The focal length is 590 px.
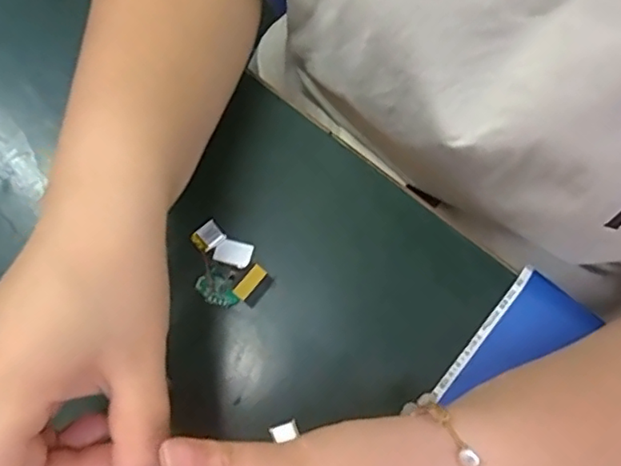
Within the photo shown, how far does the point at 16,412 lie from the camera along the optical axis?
19.3cm

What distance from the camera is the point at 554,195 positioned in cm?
26.7

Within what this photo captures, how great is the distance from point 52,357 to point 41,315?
16 mm

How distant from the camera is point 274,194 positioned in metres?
0.480

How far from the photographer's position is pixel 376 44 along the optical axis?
0.914 feet

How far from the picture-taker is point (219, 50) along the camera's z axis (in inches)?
12.76

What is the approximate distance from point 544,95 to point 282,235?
0.903 feet

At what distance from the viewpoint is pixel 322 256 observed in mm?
483

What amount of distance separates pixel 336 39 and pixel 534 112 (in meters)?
0.115

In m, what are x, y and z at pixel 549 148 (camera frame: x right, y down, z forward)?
(0.099, -0.035, 0.247)

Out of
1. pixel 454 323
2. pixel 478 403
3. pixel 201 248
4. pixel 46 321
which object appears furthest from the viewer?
pixel 454 323

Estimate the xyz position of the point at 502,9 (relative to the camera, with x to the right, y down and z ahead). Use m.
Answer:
(0.078, -0.091, 0.240)

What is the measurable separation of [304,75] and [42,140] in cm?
17.9

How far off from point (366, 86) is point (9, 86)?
0.805 ft

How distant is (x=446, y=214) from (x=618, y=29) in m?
0.189

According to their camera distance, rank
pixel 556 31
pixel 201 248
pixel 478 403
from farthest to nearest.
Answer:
pixel 201 248 > pixel 478 403 > pixel 556 31

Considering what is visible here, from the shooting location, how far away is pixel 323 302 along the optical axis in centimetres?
47.6

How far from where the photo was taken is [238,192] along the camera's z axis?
1.548ft

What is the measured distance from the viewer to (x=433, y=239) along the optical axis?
48.6 centimetres

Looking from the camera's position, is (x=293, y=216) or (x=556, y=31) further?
(x=293, y=216)

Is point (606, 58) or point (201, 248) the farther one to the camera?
point (201, 248)

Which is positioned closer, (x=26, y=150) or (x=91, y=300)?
(x=91, y=300)

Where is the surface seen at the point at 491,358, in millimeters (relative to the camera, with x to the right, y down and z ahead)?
(100, 69, 327)
